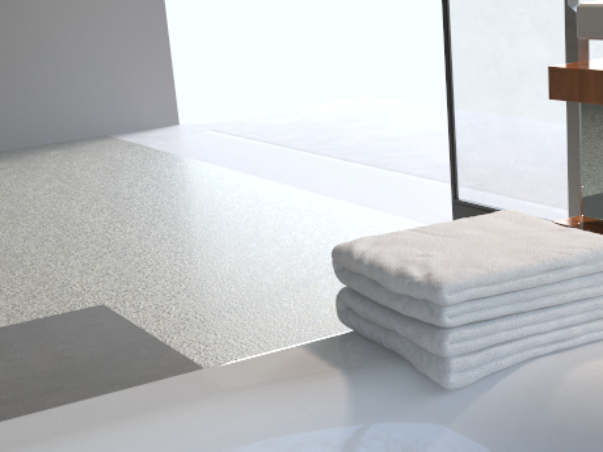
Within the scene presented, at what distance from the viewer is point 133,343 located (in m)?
3.31

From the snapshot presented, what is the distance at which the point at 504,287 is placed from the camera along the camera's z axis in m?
1.43

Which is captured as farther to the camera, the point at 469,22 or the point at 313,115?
the point at 313,115

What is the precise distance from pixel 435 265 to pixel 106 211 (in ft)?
12.5

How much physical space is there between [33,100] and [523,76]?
2967mm

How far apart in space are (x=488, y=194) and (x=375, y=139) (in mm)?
3078

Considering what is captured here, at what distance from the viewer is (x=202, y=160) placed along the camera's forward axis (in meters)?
6.27

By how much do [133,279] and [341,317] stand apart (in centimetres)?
243

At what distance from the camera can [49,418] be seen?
56.2 inches

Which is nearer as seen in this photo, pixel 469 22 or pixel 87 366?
pixel 87 366

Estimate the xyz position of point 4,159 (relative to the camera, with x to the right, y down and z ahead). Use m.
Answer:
(-1.71, -0.38, 6.86)

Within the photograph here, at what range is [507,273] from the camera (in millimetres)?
1431

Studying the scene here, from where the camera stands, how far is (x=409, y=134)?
6569 mm

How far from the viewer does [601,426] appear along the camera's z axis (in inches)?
53.8

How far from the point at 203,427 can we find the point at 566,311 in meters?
0.49

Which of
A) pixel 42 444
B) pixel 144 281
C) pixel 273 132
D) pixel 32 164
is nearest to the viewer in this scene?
pixel 42 444

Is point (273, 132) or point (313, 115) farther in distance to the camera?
point (313, 115)

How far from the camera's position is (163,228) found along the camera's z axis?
15.5 ft

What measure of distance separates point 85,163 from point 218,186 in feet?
4.16

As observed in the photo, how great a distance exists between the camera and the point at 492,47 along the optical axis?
6648mm

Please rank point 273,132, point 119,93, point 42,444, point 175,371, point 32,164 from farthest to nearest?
1. point 119,93
2. point 273,132
3. point 32,164
4. point 175,371
5. point 42,444

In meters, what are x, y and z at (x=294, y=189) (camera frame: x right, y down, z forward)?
(-0.03, -0.16, 5.30)

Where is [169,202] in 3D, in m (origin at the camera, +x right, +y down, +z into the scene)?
(-0.58, -0.10, 5.24)
